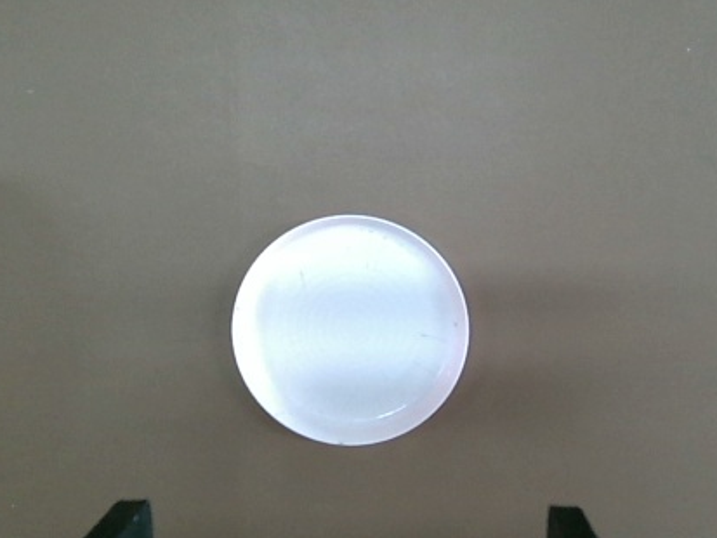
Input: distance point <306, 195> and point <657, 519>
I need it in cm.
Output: 40.5 cm
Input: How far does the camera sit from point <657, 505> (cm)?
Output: 55.6 cm
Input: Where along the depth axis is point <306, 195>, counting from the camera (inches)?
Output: 21.0 in
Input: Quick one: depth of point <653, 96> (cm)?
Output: 51.1 cm
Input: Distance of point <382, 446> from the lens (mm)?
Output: 558 mm
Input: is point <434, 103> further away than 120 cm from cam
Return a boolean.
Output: False
